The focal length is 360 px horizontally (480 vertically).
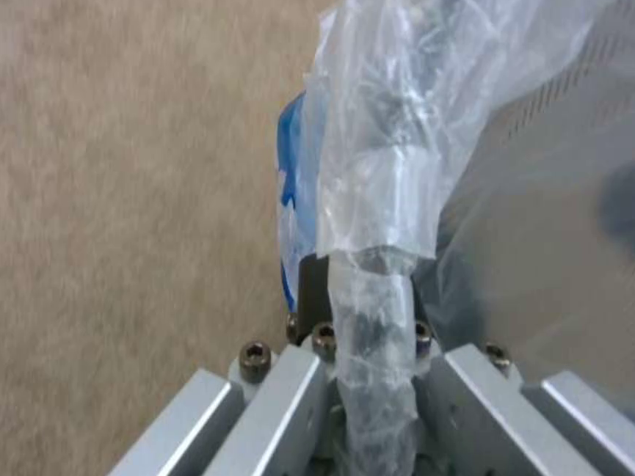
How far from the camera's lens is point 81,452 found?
29.7 cm

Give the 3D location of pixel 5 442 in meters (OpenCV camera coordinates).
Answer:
(-0.258, 0.127, 0.284)

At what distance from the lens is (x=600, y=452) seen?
0.222 ft

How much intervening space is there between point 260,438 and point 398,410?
0.128ft

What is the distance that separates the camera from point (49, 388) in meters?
0.300

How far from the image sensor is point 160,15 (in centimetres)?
40.1

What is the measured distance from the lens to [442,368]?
0.089 meters

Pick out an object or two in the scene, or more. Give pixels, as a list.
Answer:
- trash bin [374, 226]

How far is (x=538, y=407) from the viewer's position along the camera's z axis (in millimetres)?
80

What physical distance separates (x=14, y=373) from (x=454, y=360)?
1.204 ft

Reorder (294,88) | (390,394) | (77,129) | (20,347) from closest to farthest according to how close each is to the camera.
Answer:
(390,394)
(20,347)
(77,129)
(294,88)

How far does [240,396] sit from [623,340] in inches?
8.70

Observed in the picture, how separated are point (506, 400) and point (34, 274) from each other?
0.384 m

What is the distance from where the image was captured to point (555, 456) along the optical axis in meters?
0.064

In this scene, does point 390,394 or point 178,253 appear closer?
point 390,394

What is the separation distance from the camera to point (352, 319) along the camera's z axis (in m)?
0.091

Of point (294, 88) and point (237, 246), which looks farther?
point (294, 88)

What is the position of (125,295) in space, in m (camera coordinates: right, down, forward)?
(-0.182, 0.041, 0.332)
